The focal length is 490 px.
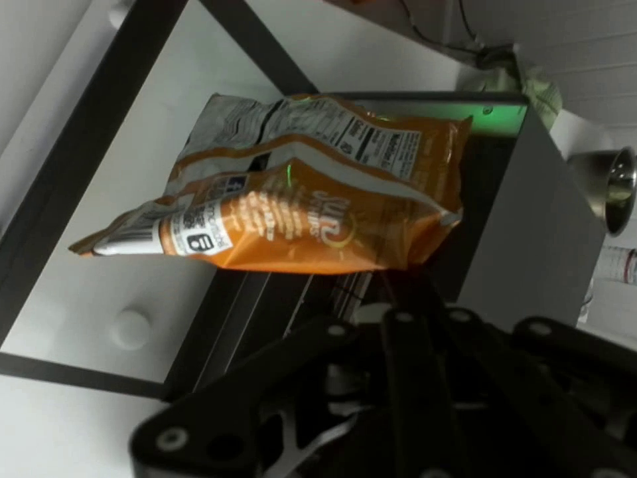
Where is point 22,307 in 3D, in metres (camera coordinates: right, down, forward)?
(-0.164, 0.038, 0.269)

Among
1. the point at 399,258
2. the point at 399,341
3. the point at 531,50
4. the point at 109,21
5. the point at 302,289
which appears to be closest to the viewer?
the point at 399,341

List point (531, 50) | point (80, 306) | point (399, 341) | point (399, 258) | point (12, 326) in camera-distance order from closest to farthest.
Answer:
point (399, 341), point (399, 258), point (12, 326), point (80, 306), point (531, 50)

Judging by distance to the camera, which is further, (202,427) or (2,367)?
(2,367)

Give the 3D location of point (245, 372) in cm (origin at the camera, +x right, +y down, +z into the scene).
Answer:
(-1.6, 2.9, 10.4)

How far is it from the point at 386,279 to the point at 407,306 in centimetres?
1.8

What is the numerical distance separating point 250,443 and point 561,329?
8.1 centimetres

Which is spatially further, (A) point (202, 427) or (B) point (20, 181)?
(B) point (20, 181)

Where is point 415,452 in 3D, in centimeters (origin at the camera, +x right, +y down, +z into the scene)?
(1.5, 3.2, 7.4)

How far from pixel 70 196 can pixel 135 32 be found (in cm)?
10.3

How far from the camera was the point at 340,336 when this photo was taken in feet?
0.390

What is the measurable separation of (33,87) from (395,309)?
11.20 inches

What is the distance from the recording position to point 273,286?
15.57 inches

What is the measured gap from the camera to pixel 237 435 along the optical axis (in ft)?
0.288

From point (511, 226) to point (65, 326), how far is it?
0.296 meters

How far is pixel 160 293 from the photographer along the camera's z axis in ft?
1.240

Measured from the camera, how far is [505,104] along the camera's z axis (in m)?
0.334

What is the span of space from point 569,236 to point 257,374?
1.195 ft

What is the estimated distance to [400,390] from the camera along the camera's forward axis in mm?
92

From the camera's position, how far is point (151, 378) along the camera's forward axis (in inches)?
13.89

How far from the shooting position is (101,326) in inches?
13.77

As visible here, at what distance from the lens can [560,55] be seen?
5.085ft

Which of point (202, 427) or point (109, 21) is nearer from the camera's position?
point (202, 427)
